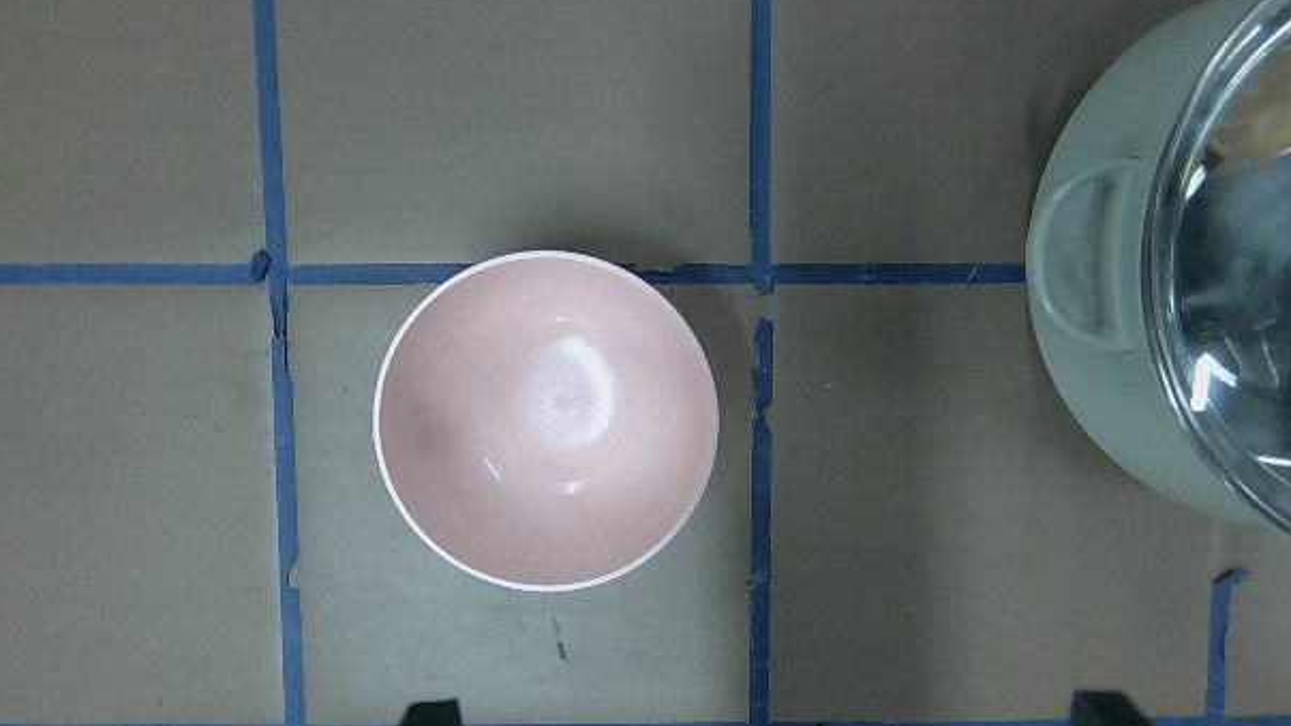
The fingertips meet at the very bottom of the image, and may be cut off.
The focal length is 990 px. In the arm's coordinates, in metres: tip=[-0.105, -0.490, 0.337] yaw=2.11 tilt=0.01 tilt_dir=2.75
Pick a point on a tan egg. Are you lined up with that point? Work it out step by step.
Tan egg: pixel (1287, 101)
Spot straight below the gripper: (704, 435)
Offset right in the picture ≈ 0.243 m
Offset up in the picture ≈ 0.141 m
Picture right, in the arm's axes = (cos(yaw), sin(yaw)) = (cos(2.11), sin(2.11)) = (-0.513, 0.858)
Picture up, in the arm's axes = (-sin(yaw), cos(yaw)) = (-0.858, -0.513)
Move = offset right * picture right + offset up * picture up = 0.243 * (-0.513, 0.858) + 0.141 * (-0.858, -0.513) = (-0.246, 0.136) m
Goal = tip + move = (-0.105, -0.490) + (-0.246, 0.136) = (-0.351, -0.354) m
Distance to move = sqrt((-0.246)^2 + 0.136^2) = 0.281 m
Lined up (within 0.02 m)? 0.281 >= 0.02, so no
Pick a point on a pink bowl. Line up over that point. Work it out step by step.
Pink bowl: pixel (544, 412)
Spot straight below the gripper: (704, 435)
Offset right in the picture ≈ -0.077 m
Offset up in the picture ≈ 0.004 m
Picture right, in the arm's axes = (cos(yaw), sin(yaw)) = (cos(2.11), sin(2.11)) = (-0.513, 0.858)
Picture up, in the arm's axes = (-sin(yaw), cos(yaw)) = (-0.858, -0.513)
Move = offset right * picture right + offset up * picture up = -0.077 * (-0.513, 0.858) + 0.004 * (-0.858, -0.513) = (0.036, -0.068) m
Goal = tip + move = (-0.105, -0.490) + (0.036, -0.068) = (-0.069, -0.558) m
Distance to move = sqrt(0.036^2 + (-0.068)^2) = 0.077 m
Lined up before moving (within 0.02 m)? 0.077 >= 0.02, so no
